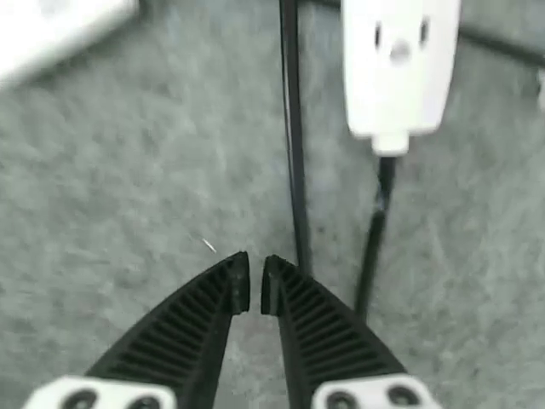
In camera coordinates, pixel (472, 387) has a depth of 17.8 cm.
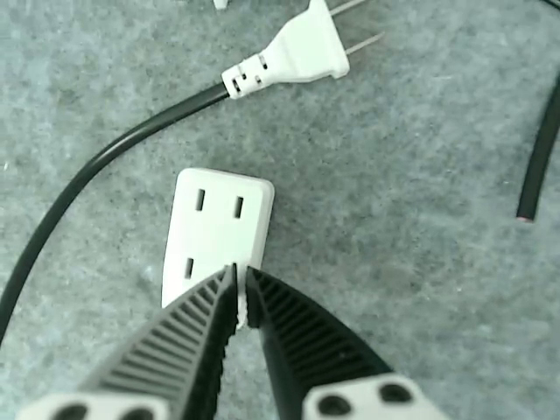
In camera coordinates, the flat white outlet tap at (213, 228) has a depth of 12.2 cm.
